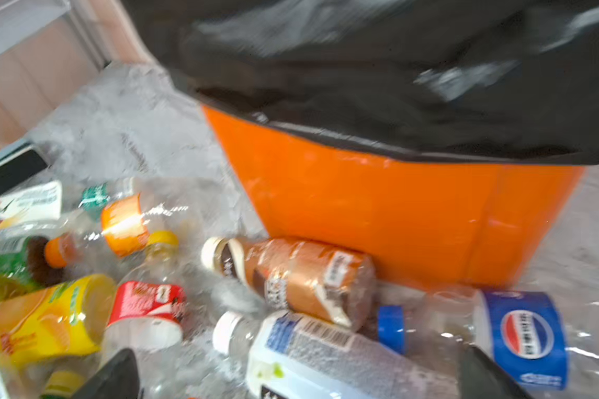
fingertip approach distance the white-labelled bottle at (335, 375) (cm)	7.8
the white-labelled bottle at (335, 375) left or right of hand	right
